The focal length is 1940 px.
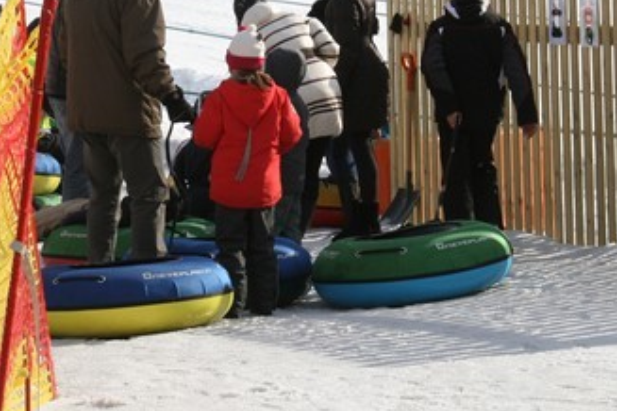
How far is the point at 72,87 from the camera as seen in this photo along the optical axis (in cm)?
937

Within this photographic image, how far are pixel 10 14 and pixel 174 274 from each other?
159 cm

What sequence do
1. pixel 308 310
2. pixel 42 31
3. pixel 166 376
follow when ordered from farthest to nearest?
1. pixel 308 310
2. pixel 166 376
3. pixel 42 31

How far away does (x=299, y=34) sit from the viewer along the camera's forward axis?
1065cm

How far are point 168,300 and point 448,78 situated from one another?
2.98m

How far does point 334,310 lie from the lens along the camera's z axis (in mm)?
10000

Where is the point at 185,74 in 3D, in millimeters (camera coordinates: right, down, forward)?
(-1128, -1206, 17864)

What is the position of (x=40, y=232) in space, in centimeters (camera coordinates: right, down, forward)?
(-147, 15, 1070)

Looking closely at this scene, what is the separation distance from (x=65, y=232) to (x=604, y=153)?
3.20m

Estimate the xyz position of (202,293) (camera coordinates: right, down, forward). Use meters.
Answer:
(-0.49, 0.41, 9.07)

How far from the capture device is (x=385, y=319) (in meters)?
9.41

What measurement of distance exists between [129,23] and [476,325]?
2.15m

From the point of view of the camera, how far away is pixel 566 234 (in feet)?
38.9

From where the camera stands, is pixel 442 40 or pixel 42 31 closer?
pixel 42 31

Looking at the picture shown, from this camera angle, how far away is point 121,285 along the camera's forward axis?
887 centimetres

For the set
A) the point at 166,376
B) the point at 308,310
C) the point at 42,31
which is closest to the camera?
the point at 42,31

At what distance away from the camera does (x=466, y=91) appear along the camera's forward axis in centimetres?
1122

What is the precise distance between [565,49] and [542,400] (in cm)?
471

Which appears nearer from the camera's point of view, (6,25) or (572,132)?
(6,25)

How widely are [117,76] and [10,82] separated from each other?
1.47 metres

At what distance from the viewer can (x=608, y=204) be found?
11.4m

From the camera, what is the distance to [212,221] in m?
10.9

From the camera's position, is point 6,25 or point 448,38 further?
point 448,38
